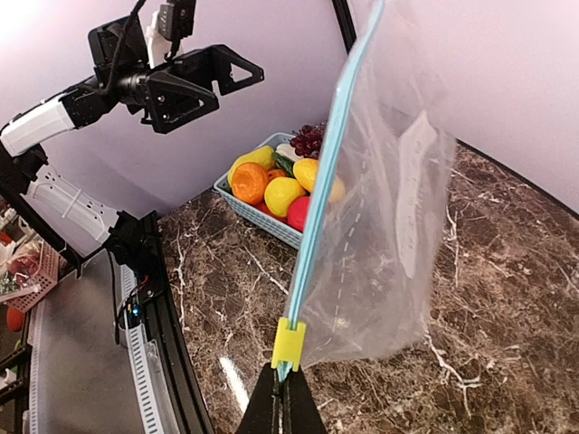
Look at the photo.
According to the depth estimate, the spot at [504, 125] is 49.3 centimeters from the camera.
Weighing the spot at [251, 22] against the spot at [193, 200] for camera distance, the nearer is the spot at [251, 22].
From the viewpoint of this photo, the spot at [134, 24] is 30.5 centimeters away.
